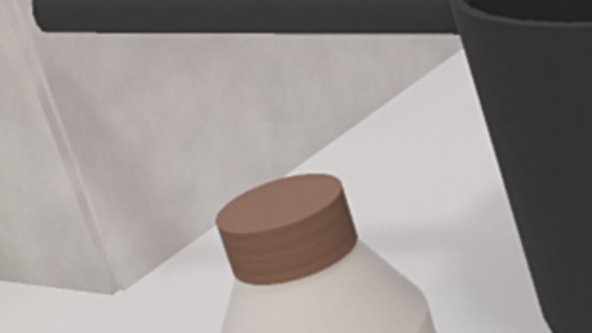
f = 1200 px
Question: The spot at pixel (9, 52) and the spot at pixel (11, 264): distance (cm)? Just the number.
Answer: 12.4

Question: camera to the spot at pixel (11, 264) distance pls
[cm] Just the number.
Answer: 58.0

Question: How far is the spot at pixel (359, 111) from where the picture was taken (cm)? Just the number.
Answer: 66.0

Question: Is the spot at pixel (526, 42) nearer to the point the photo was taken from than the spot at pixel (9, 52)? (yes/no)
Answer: yes

